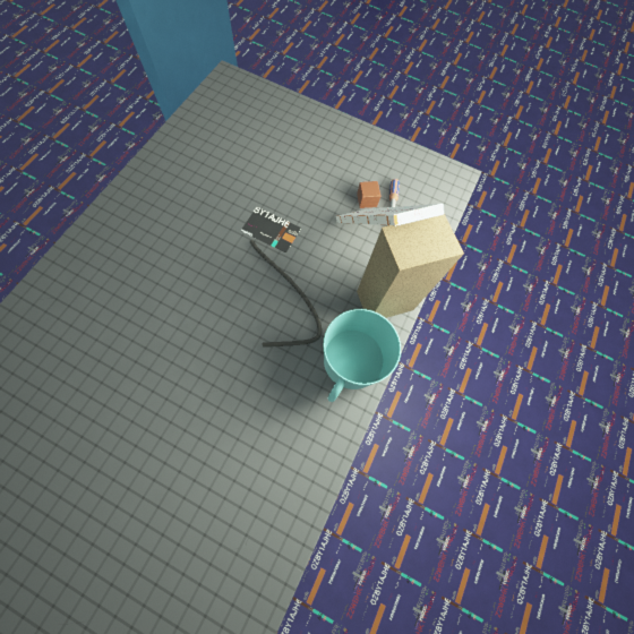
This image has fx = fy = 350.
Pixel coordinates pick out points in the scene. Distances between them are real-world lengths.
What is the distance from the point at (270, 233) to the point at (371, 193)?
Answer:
18.2 cm.
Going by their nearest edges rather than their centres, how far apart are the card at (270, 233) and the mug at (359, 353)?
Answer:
16.0 cm.
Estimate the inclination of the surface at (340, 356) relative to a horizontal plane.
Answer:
0 degrees.
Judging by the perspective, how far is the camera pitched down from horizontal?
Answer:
70 degrees.
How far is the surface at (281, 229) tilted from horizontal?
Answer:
0 degrees.
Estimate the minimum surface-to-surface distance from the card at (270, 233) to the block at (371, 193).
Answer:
10.9 cm.
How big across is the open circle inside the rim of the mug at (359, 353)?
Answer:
9.5 cm.
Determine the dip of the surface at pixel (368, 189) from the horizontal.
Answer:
1 degree.
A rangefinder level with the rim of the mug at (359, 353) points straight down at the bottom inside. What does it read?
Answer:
7.4 cm.
